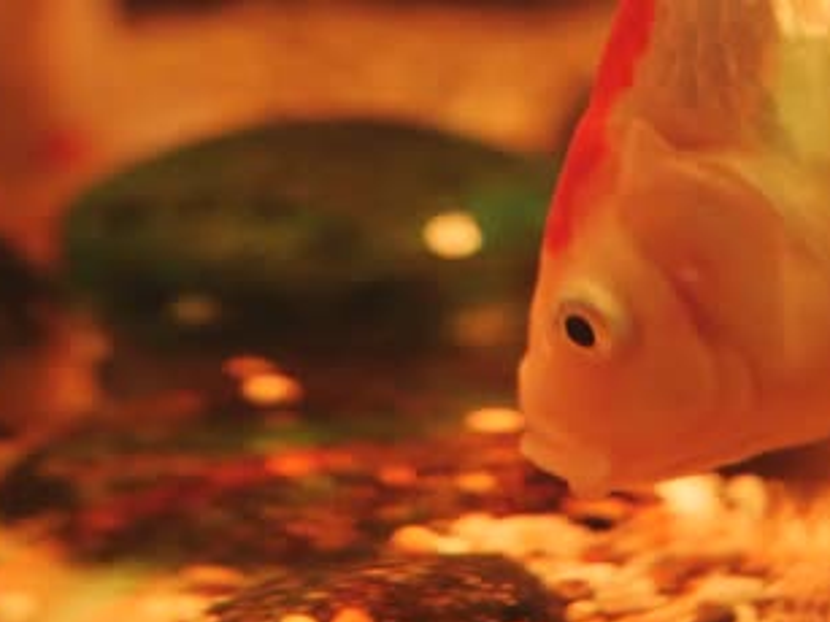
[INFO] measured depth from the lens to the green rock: 0.47 m
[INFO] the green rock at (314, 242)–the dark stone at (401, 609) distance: 0.20 m
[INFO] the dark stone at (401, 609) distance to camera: 0.28 m
